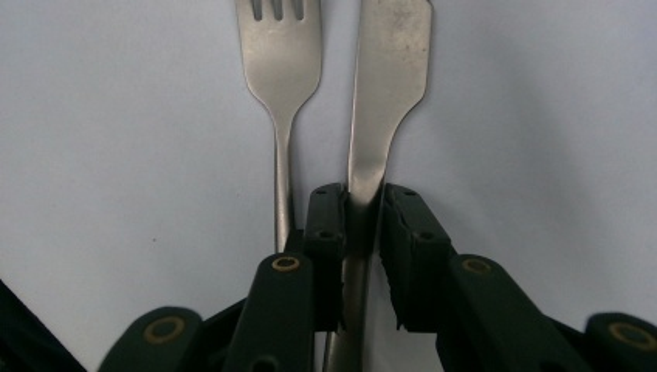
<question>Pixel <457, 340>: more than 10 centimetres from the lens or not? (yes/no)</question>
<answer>No.</answer>
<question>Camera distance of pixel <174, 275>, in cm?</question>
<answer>~11.1 centimetres.</answer>
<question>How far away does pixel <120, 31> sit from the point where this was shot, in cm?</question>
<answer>~9.9 centimetres.</answer>
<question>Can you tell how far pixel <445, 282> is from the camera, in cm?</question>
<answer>~6.8 centimetres.</answer>
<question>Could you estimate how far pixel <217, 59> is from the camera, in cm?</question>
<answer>~9.9 centimetres.</answer>
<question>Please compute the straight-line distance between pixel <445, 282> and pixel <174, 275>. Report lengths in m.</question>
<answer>~0.087 metres.</answer>
